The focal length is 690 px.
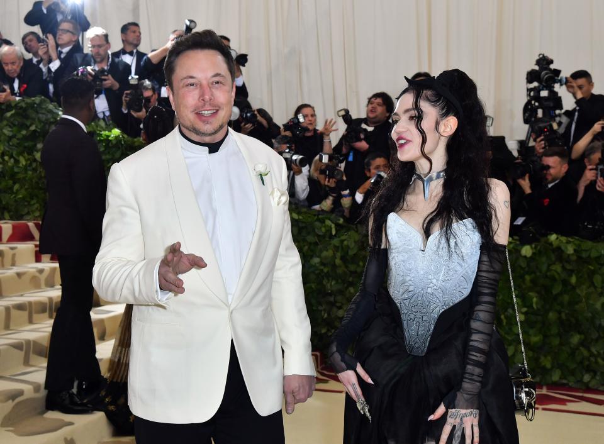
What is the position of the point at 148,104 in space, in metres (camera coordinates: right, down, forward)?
(-1.56, -1.20, 6.99)

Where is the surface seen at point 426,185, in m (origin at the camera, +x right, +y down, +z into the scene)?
(0.39, -0.12, 2.16)

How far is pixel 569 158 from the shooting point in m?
5.90

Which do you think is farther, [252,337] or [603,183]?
[603,183]

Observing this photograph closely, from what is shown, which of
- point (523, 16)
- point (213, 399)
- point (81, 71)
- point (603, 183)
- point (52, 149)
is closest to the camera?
point (213, 399)

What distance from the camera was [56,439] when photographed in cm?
365

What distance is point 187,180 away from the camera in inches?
78.9

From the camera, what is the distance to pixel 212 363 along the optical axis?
76.6 inches

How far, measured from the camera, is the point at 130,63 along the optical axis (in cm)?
838

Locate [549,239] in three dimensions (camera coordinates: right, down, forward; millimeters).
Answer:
(1742, 122, 4828)

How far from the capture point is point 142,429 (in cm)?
197

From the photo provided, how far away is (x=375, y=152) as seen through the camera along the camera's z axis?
5.61m

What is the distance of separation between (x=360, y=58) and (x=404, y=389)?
7938 mm

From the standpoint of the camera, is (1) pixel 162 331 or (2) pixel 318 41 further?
(2) pixel 318 41

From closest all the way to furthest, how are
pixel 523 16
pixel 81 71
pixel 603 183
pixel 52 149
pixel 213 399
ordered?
pixel 213 399
pixel 52 149
pixel 603 183
pixel 81 71
pixel 523 16

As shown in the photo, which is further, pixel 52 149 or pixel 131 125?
pixel 131 125

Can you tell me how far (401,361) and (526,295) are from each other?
122 inches

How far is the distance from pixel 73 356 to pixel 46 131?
369cm

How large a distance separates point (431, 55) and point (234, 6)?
3.16m

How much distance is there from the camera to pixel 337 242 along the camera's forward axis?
5.30 meters

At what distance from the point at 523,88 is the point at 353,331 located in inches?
280

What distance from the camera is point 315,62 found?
9.76 m

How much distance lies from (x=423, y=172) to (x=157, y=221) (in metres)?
0.84
